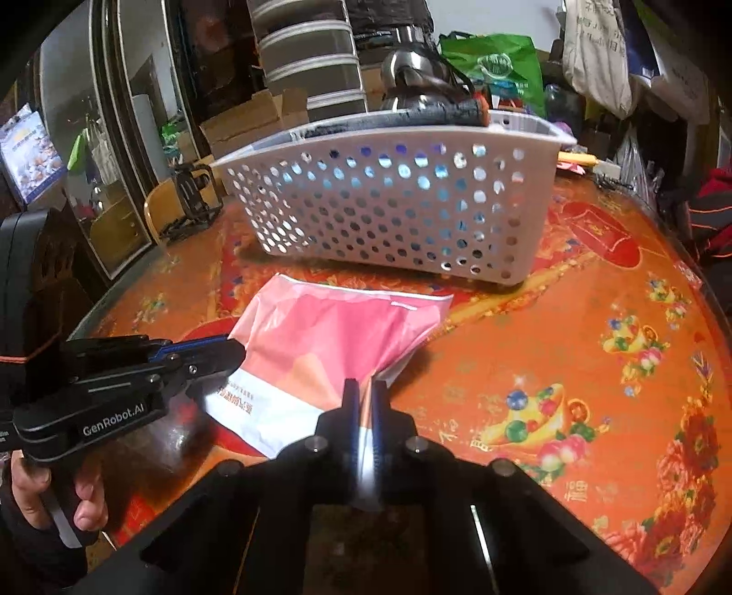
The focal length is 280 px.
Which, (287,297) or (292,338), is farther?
(287,297)

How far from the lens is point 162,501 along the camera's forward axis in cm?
11.9

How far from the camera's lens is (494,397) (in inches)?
5.70

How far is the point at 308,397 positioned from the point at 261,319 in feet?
0.227

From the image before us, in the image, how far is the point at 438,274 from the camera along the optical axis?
229 millimetres

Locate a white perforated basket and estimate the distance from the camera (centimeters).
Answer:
(394,206), 17.8 centimeters

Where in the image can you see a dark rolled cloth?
(412, 115)

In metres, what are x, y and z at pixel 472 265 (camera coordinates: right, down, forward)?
(0.081, -0.036, 0.193)

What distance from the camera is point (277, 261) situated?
29.6 centimetres

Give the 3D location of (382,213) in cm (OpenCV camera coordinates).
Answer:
(1.4, -7.0, 18.8)

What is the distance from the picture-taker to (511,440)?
0.124 meters

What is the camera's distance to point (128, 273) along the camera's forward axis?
1.331 feet

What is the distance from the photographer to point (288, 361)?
15.3 centimetres

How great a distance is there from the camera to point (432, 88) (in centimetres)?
32.7

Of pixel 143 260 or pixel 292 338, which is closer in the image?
pixel 292 338

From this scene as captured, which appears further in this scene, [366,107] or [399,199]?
[366,107]

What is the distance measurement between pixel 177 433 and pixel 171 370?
78 mm

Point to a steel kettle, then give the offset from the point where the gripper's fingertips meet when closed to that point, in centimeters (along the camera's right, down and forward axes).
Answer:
[412,77], offset (7.8, -41.4, 19.4)

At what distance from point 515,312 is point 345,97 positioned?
614mm

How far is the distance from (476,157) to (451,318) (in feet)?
0.364
